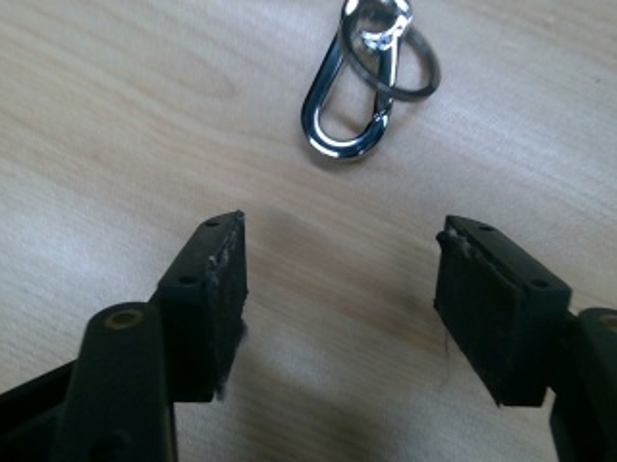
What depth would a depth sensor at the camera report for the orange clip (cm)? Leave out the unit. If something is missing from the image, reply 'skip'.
skip
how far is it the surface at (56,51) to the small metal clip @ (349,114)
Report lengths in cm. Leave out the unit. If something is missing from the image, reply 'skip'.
8.6
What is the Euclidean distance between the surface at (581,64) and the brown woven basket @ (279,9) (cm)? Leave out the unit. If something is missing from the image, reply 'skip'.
skip
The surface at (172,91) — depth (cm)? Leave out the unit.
11.9
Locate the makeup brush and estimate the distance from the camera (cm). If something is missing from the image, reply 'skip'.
skip
